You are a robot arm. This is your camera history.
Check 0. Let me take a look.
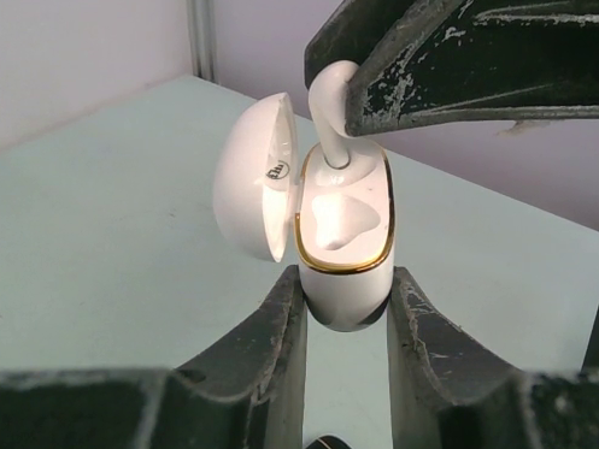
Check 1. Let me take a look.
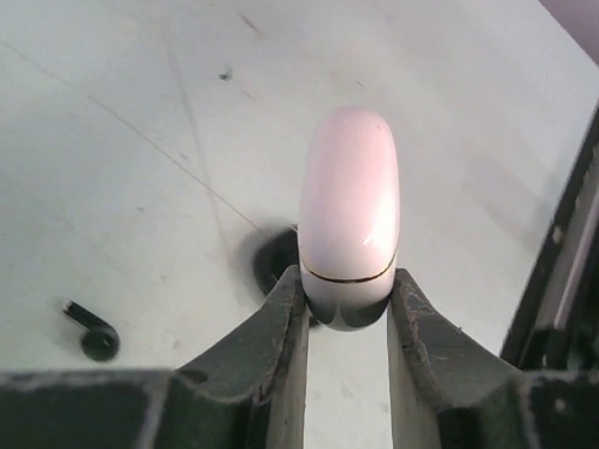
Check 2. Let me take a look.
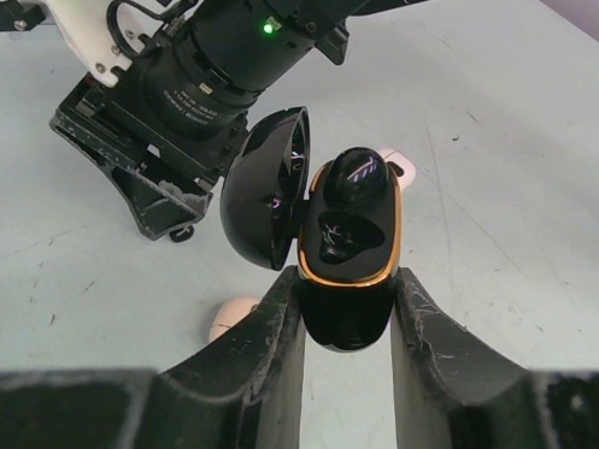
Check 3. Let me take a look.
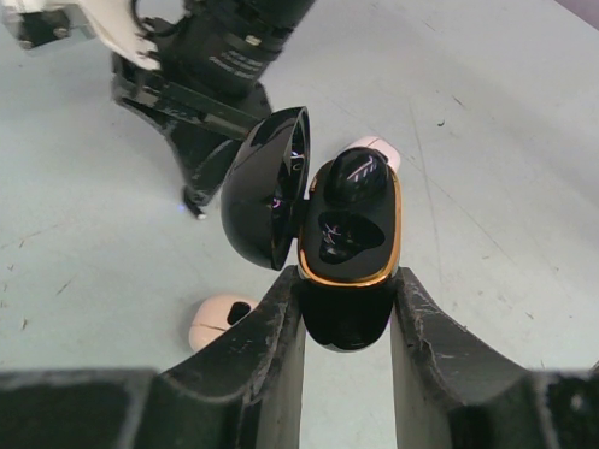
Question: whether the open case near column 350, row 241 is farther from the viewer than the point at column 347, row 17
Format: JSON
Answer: {"result": false}

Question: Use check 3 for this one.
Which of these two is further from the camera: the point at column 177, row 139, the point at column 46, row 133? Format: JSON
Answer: {"result": "point at column 46, row 133"}

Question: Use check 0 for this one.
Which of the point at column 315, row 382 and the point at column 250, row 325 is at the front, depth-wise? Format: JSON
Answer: {"result": "point at column 250, row 325"}

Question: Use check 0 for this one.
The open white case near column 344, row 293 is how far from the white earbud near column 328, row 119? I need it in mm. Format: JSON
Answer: {"result_mm": 40}

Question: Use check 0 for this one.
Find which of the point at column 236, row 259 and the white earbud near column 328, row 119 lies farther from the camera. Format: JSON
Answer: {"result": "point at column 236, row 259"}

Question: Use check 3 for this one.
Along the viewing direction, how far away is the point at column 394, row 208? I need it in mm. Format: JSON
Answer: {"result_mm": 117}

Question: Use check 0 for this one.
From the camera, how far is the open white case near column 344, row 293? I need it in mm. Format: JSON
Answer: {"result_mm": 114}

